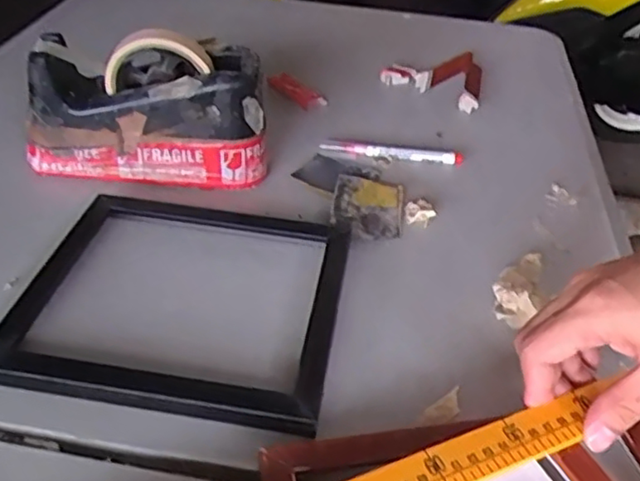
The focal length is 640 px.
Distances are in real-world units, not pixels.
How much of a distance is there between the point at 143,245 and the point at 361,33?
0.517 meters

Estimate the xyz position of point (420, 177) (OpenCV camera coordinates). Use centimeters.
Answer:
(9.5, -5.9, 60.5)

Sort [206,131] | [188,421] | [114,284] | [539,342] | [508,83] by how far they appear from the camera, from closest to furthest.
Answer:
[539,342], [188,421], [114,284], [206,131], [508,83]

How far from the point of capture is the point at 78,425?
38.0 centimetres

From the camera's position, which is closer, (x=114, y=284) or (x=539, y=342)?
(x=539, y=342)

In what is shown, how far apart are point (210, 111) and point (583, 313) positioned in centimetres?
33.5

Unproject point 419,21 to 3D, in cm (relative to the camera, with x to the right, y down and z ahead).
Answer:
(14.4, -31.6, 92.6)

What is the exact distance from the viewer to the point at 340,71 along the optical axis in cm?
78.8

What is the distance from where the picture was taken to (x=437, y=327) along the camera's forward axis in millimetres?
458

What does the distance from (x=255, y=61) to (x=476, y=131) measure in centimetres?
26.5

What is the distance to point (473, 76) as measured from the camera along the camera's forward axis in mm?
752

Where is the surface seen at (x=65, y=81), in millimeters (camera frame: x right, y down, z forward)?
(-212, -132, 535)

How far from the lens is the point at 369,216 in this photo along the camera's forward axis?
0.550 metres

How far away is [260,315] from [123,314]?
0.096m

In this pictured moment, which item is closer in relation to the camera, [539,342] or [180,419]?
[539,342]

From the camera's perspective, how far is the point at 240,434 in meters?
0.379

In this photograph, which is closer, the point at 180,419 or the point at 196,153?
the point at 180,419

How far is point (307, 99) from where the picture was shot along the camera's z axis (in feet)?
2.331

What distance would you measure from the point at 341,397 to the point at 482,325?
0.129 metres

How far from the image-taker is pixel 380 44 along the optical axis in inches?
34.33

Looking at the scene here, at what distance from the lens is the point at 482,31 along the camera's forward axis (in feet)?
2.953

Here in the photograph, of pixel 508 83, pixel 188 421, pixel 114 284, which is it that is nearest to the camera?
pixel 188 421

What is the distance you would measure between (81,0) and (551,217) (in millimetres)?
683
